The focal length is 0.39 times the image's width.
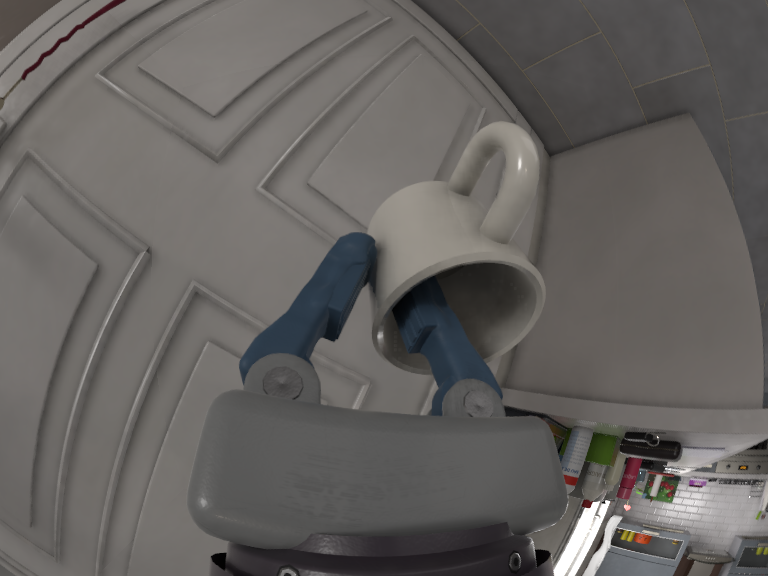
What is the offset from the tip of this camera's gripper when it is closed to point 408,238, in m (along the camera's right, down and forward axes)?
(0.011, -0.005, -0.023)

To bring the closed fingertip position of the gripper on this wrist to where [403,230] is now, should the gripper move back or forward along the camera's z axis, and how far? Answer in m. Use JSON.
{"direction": "back", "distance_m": 0.018}

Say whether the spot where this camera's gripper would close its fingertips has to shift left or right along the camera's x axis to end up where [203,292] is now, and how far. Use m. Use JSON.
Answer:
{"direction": "left", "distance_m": 0.223}

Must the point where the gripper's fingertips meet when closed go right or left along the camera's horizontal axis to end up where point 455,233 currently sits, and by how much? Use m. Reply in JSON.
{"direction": "right", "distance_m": 0.025}

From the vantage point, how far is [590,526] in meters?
1.23

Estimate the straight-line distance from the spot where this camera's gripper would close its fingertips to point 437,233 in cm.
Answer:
3.5

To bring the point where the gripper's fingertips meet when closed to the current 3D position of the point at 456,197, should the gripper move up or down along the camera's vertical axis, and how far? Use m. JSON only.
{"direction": "up", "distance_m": 0.024}

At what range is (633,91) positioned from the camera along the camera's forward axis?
529mm

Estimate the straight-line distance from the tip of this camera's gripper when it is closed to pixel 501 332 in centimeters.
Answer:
6.4

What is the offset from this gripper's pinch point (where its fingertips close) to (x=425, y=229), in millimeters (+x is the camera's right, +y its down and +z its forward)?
(16, -8, -24)

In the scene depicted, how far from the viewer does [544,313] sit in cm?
65.4

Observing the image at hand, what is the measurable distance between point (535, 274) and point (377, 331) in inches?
2.26

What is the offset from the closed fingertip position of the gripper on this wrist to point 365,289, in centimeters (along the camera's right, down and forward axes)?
(-2.6, 1.4, 33.5)

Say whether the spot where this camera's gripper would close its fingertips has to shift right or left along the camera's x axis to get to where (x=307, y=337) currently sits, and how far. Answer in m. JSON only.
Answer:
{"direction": "left", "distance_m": 0.018}

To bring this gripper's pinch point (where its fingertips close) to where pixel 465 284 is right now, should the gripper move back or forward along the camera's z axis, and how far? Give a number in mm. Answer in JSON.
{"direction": "forward", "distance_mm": 32}

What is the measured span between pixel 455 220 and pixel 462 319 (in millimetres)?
62

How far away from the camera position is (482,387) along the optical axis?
0.08 m

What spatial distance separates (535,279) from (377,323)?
0.184 ft

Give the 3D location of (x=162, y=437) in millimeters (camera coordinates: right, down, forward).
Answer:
(-286, 193, 273)

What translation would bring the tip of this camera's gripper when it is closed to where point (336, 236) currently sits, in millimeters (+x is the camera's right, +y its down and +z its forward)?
(-69, -65, 315)
